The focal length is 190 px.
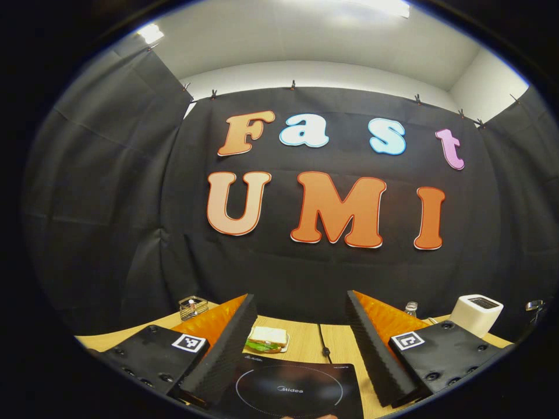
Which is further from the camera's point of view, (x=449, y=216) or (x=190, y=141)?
(x=190, y=141)

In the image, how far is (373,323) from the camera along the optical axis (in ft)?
0.251

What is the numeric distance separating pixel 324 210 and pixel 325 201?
41 millimetres

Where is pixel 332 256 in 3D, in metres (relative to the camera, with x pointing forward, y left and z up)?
(0.645, -0.194, -0.197)

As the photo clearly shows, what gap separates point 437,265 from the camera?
1.719 feet

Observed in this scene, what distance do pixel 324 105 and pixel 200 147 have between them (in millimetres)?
707

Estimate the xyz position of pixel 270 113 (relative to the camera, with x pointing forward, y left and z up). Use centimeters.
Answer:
(86.8, 5.9, 58.0)

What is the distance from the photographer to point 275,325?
0.587 meters

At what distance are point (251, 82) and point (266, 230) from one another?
5.060 feet

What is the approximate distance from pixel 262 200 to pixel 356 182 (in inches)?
14.90

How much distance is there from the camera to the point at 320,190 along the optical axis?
69.5 cm

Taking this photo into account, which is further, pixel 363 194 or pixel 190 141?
pixel 190 141

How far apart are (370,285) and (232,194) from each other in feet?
2.338

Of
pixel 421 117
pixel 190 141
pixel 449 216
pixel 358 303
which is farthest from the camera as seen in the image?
pixel 190 141

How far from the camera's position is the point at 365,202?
0.642 metres

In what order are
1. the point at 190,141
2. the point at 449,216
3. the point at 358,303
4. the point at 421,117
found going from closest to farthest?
the point at 358,303 → the point at 449,216 → the point at 421,117 → the point at 190,141

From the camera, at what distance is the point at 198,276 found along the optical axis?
31.08 inches

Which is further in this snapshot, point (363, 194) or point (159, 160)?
point (159, 160)

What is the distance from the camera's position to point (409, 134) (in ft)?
2.184

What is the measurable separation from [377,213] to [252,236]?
1.626ft

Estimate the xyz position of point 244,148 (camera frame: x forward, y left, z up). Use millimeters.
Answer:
(844, 174, 331)

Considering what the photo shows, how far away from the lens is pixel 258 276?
2.324 ft

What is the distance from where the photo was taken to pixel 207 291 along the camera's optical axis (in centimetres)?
77.8
